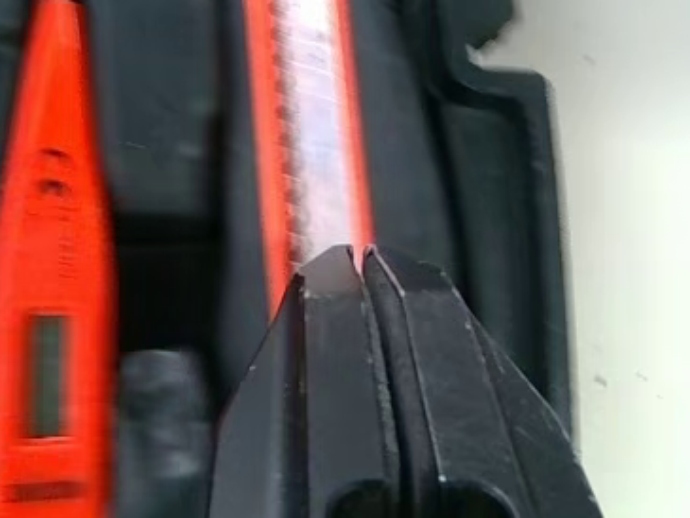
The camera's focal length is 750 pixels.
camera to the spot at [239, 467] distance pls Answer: Approximately 62 millimetres
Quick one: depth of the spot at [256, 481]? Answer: Approximately 61 millimetres
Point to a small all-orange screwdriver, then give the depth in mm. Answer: [38, 345], 98 millimetres
